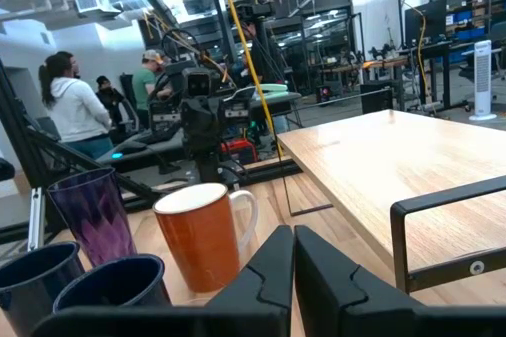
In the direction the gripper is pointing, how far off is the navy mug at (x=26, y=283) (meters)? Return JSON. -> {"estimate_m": 0.184}
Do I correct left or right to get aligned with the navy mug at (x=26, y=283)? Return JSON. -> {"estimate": "left"}
